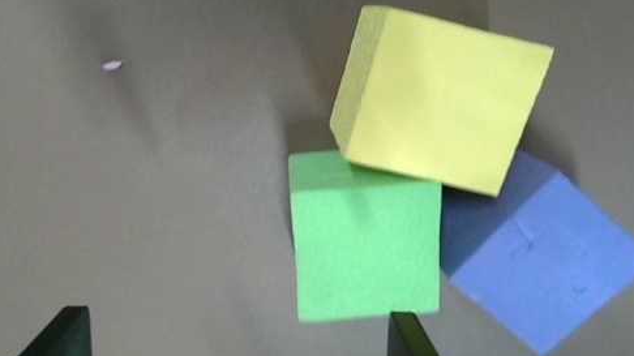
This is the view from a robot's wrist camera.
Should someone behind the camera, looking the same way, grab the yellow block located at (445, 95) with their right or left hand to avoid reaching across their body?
right
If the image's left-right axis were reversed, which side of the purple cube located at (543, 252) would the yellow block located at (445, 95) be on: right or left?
right
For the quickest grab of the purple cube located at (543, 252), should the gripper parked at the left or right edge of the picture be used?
right
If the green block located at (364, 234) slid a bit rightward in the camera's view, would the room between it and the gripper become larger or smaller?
larger
